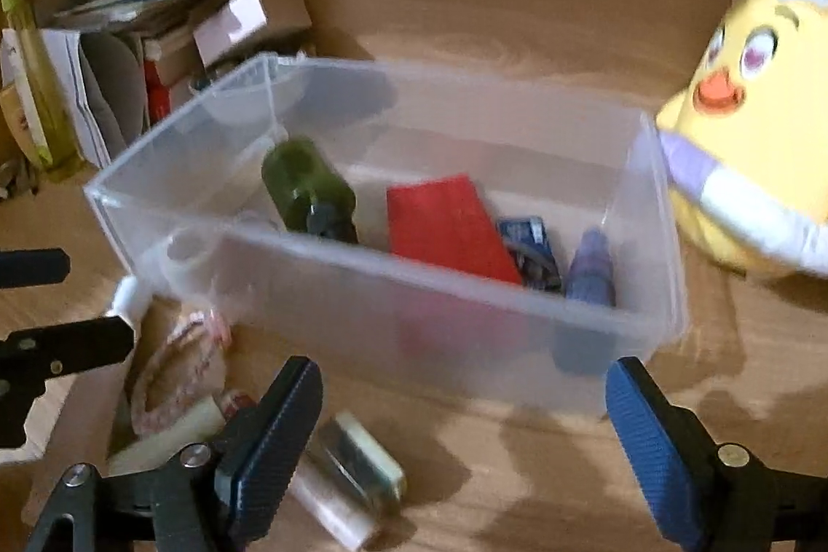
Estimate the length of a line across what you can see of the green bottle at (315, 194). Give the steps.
Real size ≈ 3.8 cm
Edge pixels: (279, 213), (344, 180)
Size in the image = √((344 − 279)² + (213 − 180)²) = 73 px
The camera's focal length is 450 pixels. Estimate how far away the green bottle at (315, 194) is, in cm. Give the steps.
Distance from the camera = focal length × real size ÷ size in the image = 450 × 3.8 ÷ 73 = 23.4 cm
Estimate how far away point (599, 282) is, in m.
0.203
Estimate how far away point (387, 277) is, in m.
0.139
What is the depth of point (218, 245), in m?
0.155
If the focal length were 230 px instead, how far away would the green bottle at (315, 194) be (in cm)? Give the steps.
Distance from the camera = focal length × real size ÷ size in the image = 230 × 3.8 ÷ 73 = 12.0 cm
